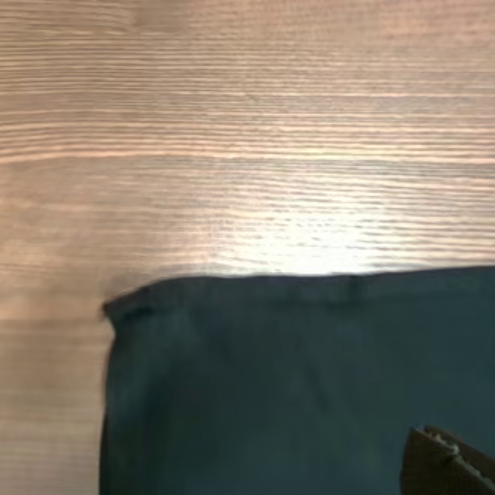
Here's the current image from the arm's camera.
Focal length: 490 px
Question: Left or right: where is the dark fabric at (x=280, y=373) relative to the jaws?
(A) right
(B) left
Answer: (A) right

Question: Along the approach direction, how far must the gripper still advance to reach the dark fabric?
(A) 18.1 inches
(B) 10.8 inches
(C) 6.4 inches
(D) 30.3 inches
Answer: (C) 6.4 inches

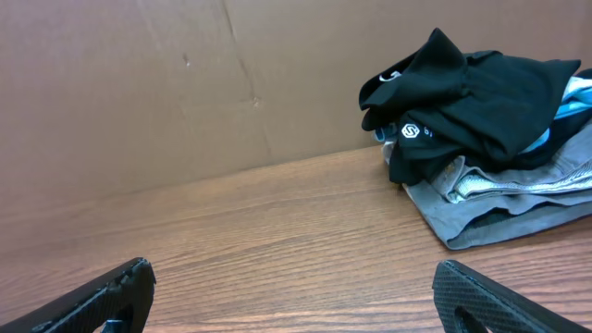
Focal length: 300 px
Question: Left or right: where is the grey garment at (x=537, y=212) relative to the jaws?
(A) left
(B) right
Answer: (B) right

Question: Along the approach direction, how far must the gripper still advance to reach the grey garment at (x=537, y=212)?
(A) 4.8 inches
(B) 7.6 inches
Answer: (B) 7.6 inches

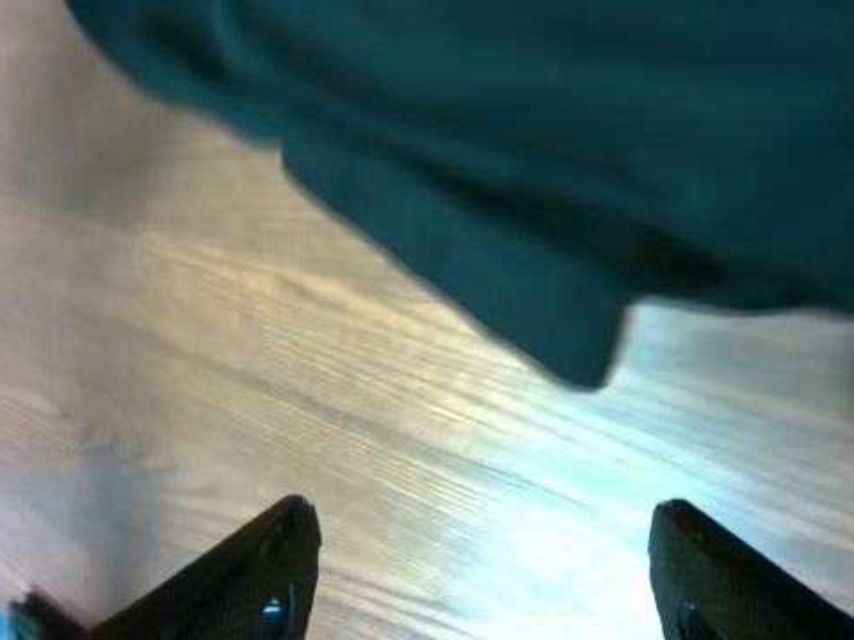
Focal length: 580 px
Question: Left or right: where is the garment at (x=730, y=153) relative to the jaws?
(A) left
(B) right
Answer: (B) right

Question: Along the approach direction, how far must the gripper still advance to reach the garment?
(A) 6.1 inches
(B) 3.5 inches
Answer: (A) 6.1 inches

